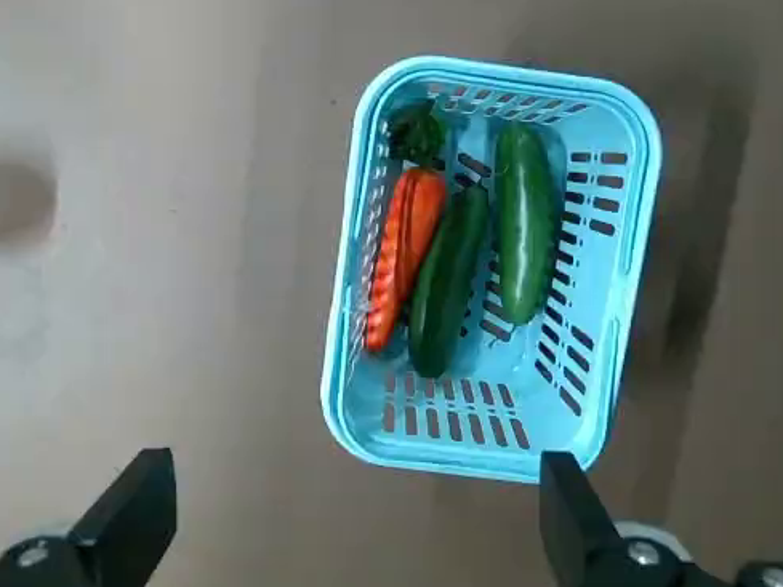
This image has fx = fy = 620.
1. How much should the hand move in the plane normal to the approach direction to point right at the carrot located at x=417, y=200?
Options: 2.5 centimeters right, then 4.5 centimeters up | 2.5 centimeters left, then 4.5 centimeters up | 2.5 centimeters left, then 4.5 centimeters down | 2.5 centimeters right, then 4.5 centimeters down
2.5 centimeters right, then 4.5 centimeters up
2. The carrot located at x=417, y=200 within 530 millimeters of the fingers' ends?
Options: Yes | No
Yes
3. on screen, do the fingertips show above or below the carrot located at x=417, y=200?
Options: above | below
below
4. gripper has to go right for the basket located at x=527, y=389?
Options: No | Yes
Yes
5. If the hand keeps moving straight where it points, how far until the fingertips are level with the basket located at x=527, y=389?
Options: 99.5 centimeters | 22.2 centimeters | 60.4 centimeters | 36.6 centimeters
36.6 centimeters
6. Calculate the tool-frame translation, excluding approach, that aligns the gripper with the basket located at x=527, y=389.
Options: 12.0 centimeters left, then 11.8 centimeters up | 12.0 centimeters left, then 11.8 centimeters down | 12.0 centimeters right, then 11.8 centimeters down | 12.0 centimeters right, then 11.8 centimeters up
12.0 centimeters right, then 11.8 centimeters down
